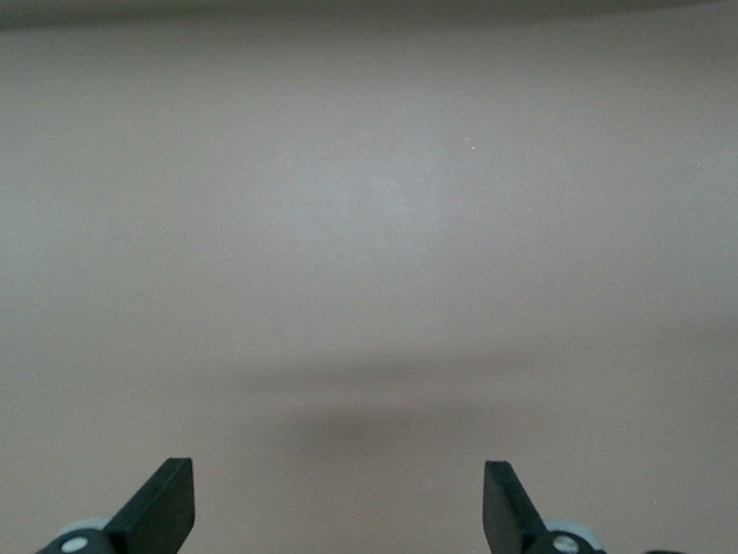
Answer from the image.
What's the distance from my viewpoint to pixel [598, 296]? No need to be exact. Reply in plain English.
Pixel [598, 296] appears at a camera distance of 55 cm.
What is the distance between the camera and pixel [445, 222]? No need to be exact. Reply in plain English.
The depth of pixel [445, 222] is 56 cm.
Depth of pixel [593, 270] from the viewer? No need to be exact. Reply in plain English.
Pixel [593, 270] has a depth from the camera of 55 cm.
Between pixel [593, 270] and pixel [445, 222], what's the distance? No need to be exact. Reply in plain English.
The vector from pixel [593, 270] to pixel [445, 222] has a length of 18 cm.
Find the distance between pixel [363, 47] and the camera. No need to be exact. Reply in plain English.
The distance from the camera to pixel [363, 47] is 56 cm.
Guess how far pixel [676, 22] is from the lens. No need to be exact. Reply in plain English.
In this image, the depth of pixel [676, 22] is roughly 55 cm.
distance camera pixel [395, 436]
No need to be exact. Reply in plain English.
The distance between the lens and pixel [395, 436] is 56 cm.
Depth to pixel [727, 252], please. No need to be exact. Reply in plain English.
The z-distance from the camera to pixel [727, 252] is 55 cm.
